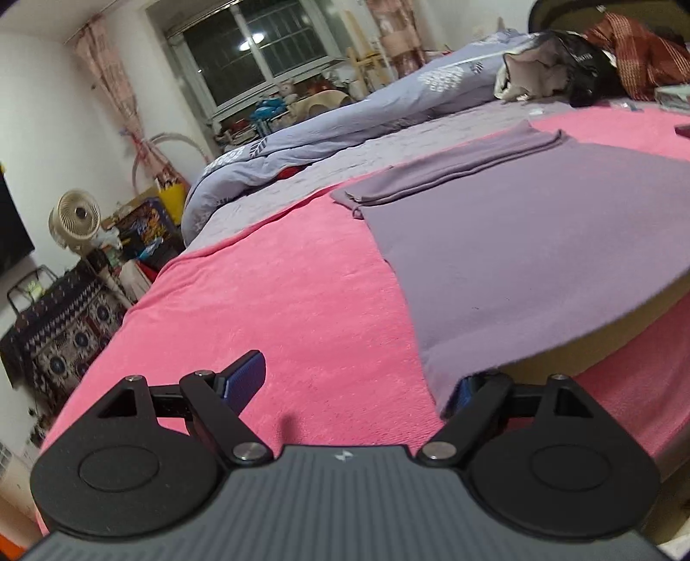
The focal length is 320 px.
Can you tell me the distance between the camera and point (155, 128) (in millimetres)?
2052

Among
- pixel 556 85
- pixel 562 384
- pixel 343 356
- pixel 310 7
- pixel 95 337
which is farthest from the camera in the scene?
pixel 310 7

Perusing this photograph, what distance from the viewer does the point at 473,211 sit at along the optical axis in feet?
0.958

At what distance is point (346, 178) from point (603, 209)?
1.899ft

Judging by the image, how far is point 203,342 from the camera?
10.91 inches

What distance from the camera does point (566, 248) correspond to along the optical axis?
0.178 meters

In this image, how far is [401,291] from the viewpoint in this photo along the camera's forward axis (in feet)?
0.739

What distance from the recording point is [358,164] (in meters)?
0.783

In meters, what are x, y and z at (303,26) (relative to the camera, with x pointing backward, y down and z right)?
(-2.532, -2.610, -0.450)

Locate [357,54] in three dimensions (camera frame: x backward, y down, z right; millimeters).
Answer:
(-2113, -1810, 84)

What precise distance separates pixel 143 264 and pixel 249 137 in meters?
1.716

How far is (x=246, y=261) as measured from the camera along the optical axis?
1.498 ft

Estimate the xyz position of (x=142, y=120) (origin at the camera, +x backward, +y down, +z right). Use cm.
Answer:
(-198.1, -130.2, -165.6)

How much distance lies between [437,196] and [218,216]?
77.8 centimetres

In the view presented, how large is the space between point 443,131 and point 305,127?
51.4 centimetres

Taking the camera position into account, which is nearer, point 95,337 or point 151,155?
point 95,337

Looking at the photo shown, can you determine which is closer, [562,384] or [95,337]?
[562,384]

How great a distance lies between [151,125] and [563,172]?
108.89 inches

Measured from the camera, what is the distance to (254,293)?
33.8 centimetres

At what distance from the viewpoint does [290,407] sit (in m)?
0.171

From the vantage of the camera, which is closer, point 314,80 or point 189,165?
point 189,165

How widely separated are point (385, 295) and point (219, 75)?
134.29 inches

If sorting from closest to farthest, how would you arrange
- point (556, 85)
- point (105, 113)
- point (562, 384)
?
1. point (562, 384)
2. point (556, 85)
3. point (105, 113)
